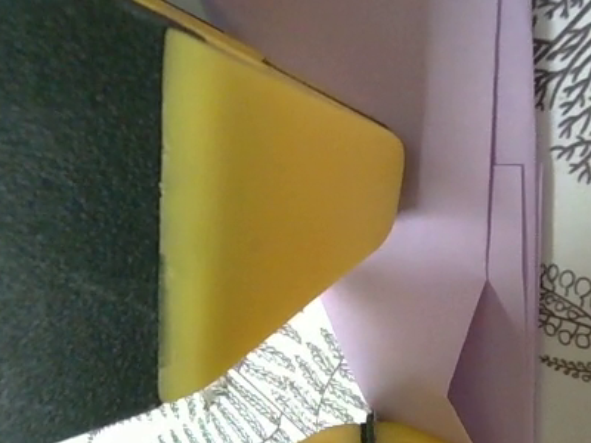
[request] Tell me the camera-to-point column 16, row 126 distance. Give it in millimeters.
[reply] 47 millimetres
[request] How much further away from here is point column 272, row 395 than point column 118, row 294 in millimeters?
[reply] 57 millimetres
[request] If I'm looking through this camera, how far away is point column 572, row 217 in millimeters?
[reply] 71 millimetres
